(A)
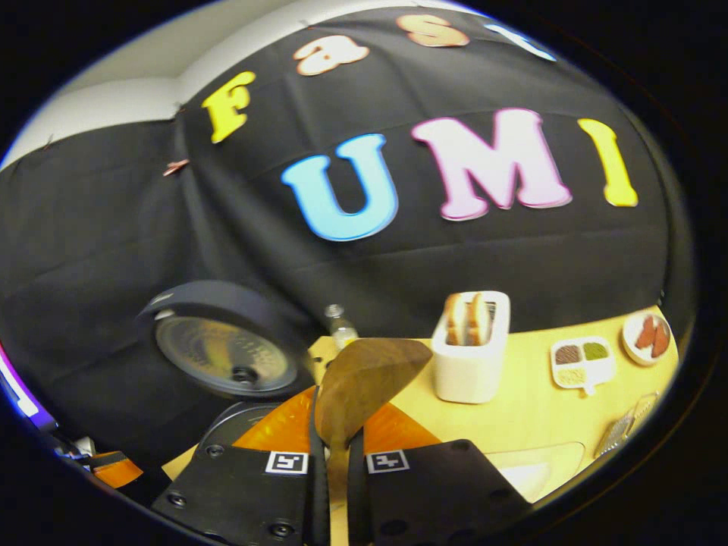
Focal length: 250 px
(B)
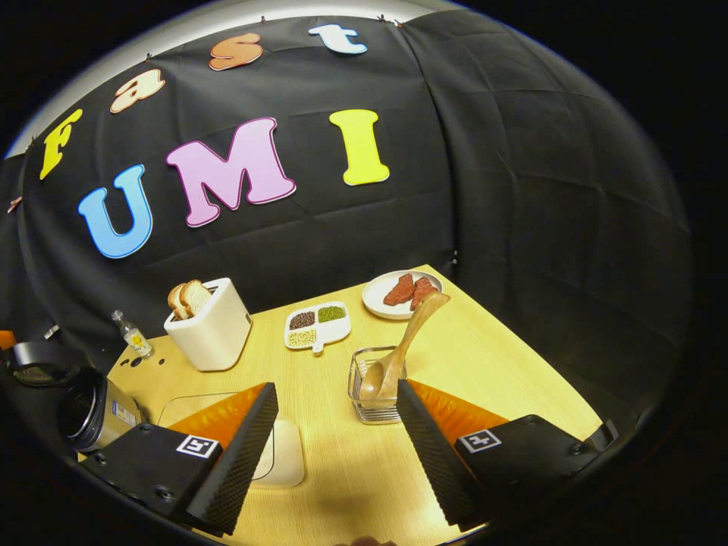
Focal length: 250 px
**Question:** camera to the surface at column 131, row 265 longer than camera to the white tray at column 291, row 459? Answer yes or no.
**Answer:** Yes.

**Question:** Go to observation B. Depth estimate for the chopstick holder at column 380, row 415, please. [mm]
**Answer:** 280

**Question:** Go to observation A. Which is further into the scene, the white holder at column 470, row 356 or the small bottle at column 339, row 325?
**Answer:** small bottle

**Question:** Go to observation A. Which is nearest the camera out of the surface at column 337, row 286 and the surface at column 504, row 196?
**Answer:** surface at column 504, row 196

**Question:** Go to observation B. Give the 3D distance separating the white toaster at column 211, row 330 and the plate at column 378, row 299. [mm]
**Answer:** 404

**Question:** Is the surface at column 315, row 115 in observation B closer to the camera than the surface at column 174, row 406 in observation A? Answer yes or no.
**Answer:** Yes.

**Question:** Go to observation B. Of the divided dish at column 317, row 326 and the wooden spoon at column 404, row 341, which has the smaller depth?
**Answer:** wooden spoon

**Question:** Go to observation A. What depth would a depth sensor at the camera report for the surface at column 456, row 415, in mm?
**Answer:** 358

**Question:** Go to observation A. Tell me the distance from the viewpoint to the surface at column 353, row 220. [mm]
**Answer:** 631

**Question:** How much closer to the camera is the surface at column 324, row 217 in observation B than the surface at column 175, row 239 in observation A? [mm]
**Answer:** 119

